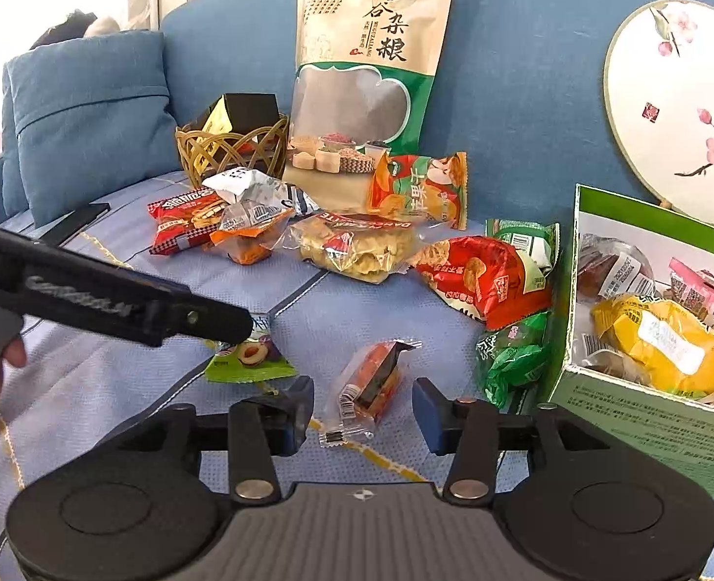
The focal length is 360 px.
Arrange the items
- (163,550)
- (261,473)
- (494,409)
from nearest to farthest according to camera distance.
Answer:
1. (163,550)
2. (261,473)
3. (494,409)

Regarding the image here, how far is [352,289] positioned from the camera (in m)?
0.257

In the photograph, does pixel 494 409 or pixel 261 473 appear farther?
pixel 494 409

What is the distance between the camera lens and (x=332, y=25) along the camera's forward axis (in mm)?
299

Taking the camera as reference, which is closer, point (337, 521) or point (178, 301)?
point (337, 521)

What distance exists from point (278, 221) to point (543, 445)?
0.780 feet

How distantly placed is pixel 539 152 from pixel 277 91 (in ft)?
1.080

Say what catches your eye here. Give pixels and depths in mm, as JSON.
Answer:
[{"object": "open green cardboard box", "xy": [656, 417], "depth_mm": 97}]

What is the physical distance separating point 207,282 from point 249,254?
0.132ft

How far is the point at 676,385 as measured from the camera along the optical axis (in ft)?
0.433

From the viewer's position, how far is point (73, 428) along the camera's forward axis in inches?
5.92

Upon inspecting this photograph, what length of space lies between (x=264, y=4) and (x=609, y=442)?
57.9 cm

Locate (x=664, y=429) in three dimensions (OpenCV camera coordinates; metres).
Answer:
(0.120, 0.054, 0.097)

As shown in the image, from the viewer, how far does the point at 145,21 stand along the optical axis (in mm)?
553

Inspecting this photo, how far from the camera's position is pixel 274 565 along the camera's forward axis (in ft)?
0.127

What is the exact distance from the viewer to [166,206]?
321mm

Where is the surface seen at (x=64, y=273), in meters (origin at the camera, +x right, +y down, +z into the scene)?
(-0.083, -0.005, 0.078)

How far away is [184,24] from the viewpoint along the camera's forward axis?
0.479 meters
